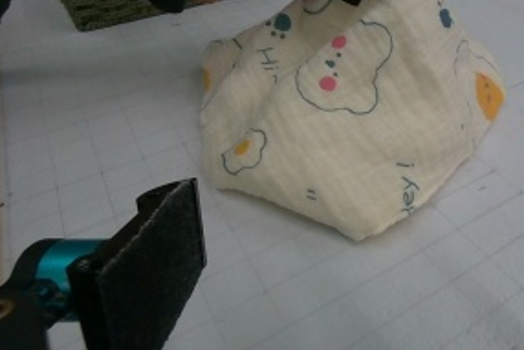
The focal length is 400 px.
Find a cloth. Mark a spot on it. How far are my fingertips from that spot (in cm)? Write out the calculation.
Where the fingertips would meet: at (355, 206), depth ≈ 11.2 cm
Cloth: at (349, 120), depth ≈ 19.6 cm
Ahead = object depth - fingertip depth = 19.6 - 11.2 = 8.4 cm
Right of the fingertips ≈ 0.4 cm
Down from the fingertips ≈ -3.7 cm
Straight-line distance = √(ahead² + right² + down²) = √(8.4² + 0.4² + (-3.7)²) = 9.2 cm
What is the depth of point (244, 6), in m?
0.397
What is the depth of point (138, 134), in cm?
25.1
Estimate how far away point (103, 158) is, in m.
0.235
